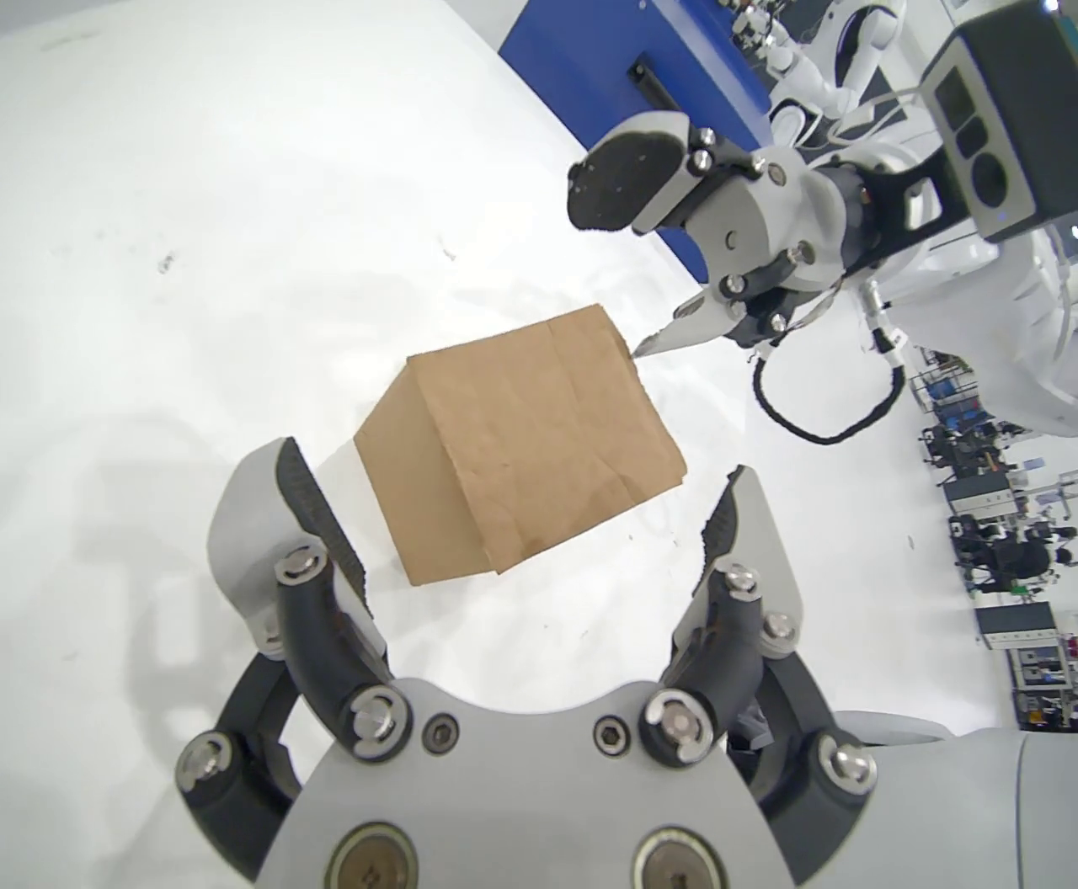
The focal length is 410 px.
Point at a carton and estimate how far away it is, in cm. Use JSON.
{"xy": [540, 422], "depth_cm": 14.6}
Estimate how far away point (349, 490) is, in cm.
19.0
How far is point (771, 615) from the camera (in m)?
0.08
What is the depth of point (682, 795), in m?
0.05
